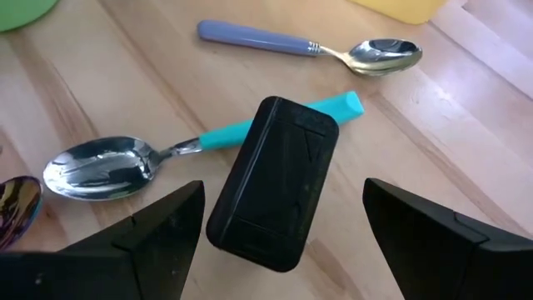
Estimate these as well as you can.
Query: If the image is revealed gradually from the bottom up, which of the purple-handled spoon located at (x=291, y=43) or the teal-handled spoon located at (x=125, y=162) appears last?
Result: The purple-handled spoon
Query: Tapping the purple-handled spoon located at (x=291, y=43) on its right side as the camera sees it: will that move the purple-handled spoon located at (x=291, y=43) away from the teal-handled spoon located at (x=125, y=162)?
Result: No
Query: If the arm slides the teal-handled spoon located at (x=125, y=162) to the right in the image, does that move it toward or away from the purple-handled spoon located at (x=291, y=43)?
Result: Toward
